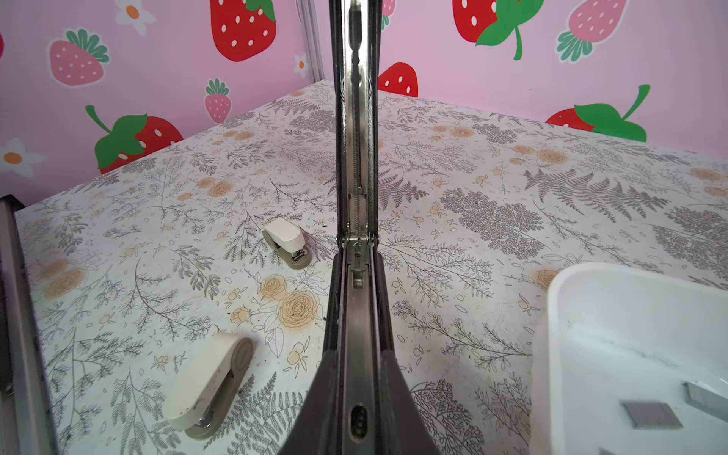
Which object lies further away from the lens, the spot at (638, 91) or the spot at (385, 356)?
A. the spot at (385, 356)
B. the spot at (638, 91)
B. the spot at (638, 91)
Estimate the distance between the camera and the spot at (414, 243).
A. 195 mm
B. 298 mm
B. 298 mm
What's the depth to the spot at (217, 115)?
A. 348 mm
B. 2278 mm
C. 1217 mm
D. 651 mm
D. 651 mm
